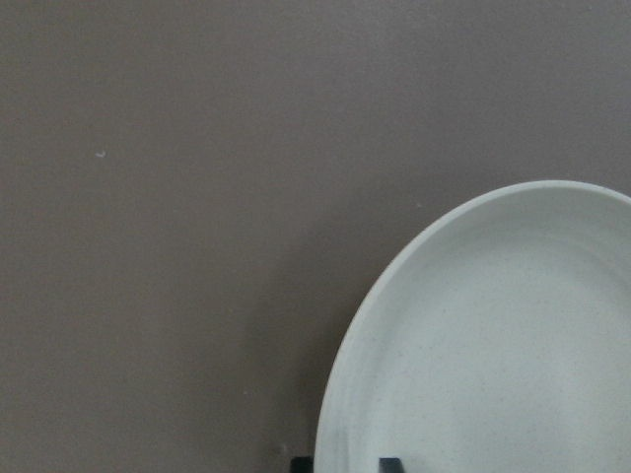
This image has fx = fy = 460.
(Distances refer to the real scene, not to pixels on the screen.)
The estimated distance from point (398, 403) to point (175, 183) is 115 mm.
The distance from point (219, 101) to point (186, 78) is 14 mm.
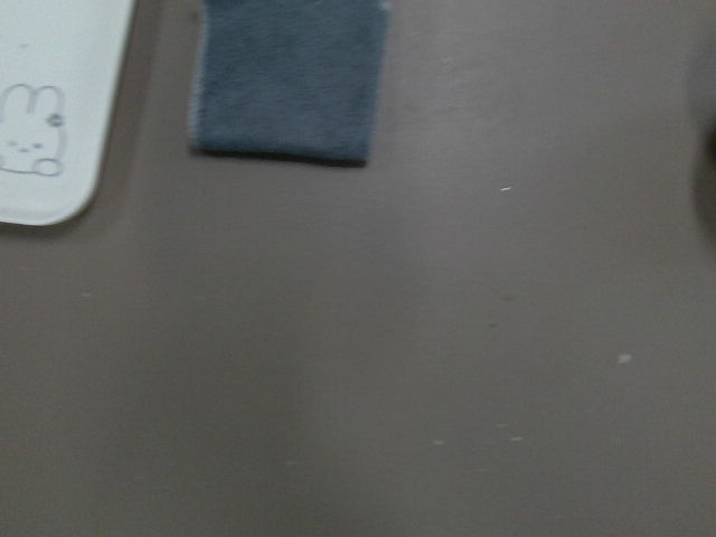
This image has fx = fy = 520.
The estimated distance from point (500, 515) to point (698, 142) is 264 mm.
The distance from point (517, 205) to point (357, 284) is 112 mm.
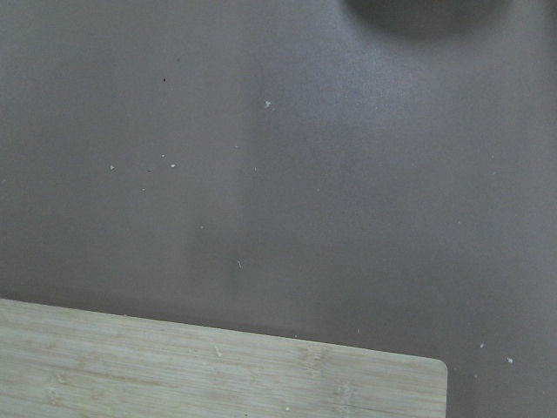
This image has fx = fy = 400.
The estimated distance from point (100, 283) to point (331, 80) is 240 mm.
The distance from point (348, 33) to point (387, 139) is 94 mm.
